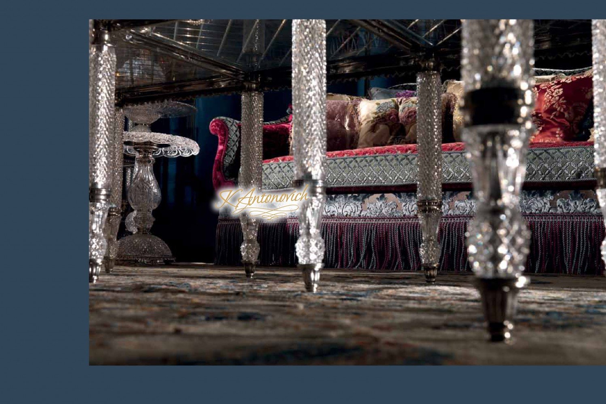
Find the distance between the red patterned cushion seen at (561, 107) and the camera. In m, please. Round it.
roughly 4.4 metres
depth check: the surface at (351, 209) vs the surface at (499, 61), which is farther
the surface at (351, 209)
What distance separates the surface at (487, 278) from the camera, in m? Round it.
roughly 2.4 metres
